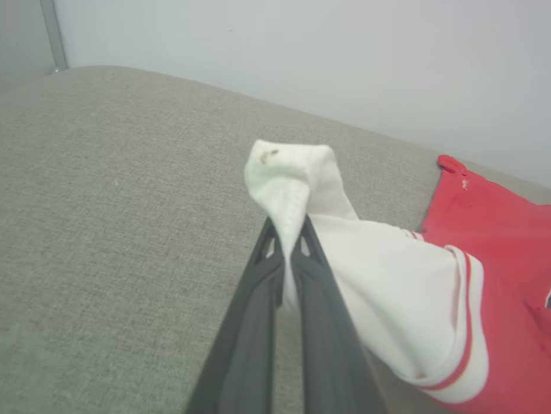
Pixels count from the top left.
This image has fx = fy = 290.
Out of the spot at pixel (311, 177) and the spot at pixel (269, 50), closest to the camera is the spot at pixel (311, 177).
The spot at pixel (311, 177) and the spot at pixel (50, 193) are 212 mm apart.
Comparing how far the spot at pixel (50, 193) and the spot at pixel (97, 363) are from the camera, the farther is the spot at pixel (50, 193).
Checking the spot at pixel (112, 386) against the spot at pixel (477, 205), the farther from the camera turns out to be the spot at pixel (477, 205).
